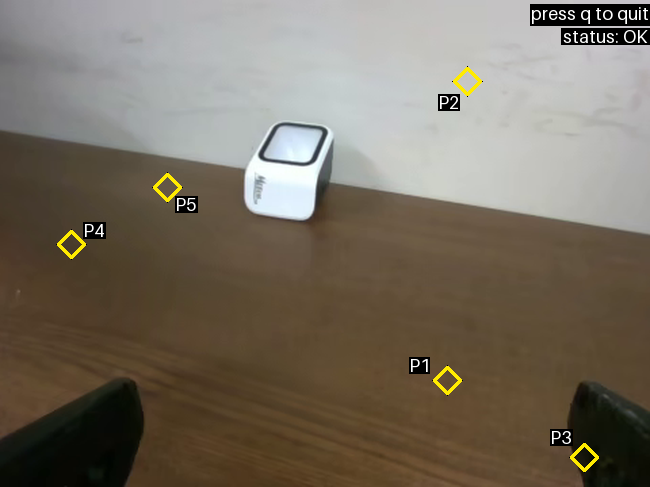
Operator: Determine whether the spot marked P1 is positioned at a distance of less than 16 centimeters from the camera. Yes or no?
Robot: No
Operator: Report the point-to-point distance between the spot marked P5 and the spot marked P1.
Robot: 46.9 centimeters
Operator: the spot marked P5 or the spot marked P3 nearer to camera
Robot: The spot marked P3
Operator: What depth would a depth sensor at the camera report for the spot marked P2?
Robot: 54.0 centimeters
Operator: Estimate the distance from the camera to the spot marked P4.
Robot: 48.7 centimeters
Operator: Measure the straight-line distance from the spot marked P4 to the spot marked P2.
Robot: 49.8 centimeters
